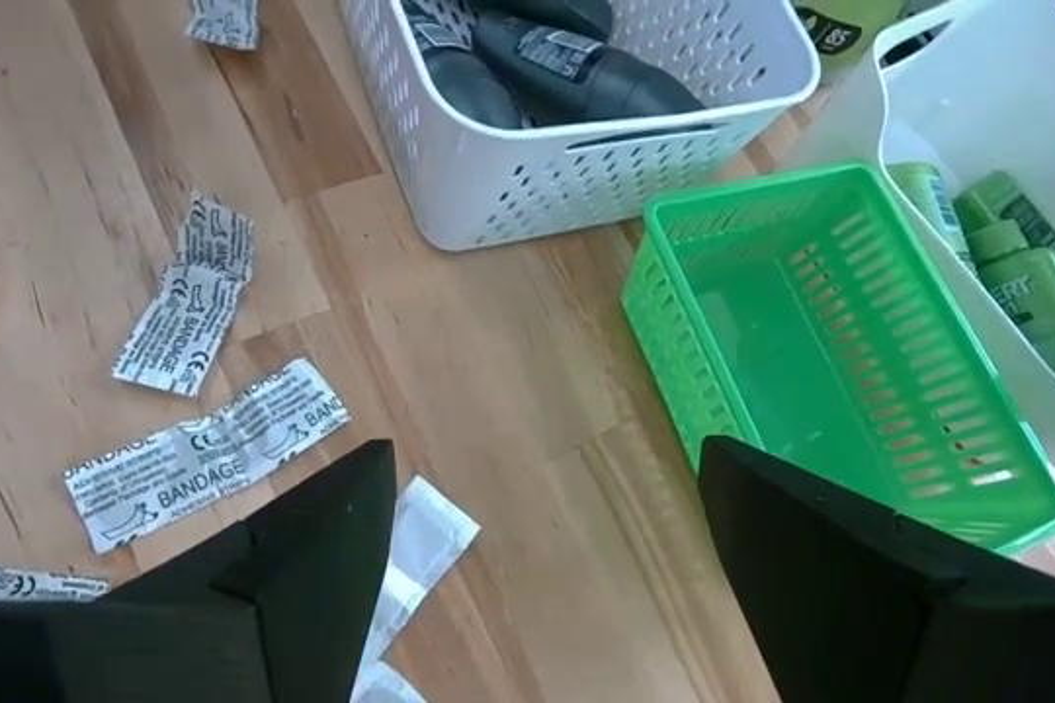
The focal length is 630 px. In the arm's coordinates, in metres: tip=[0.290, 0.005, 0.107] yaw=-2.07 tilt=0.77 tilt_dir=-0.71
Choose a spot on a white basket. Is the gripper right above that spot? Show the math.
White basket: at (501, 184)
Where the gripper would land: (460, 533)
Offset right in the picture ≈ 0.003 m
Offset up in the picture ≈ 0.104 m
Picture right, in the arm's axes = (cos(yaw), sin(yaw)) = (cos(-2.07), sin(-2.07)) = (-0.479, -0.878)
Picture up, in the arm's axes = (-sin(yaw), cos(yaw)) = (0.878, -0.479)
Move = offset right × picture right + offset up × picture up = 0.003 × (-0.479, -0.878) + 0.104 × (0.878, -0.479) = (0.090, -0.052) m
Target = tip + move = (0.290, 0.005) + (0.090, -0.052) = (0.380, -0.047) m
Distance to move = √(0.090² + (-0.052)²) = 0.104 m
Lined up (within 0.02 m)? 0.104 ≥ 0.02, so no
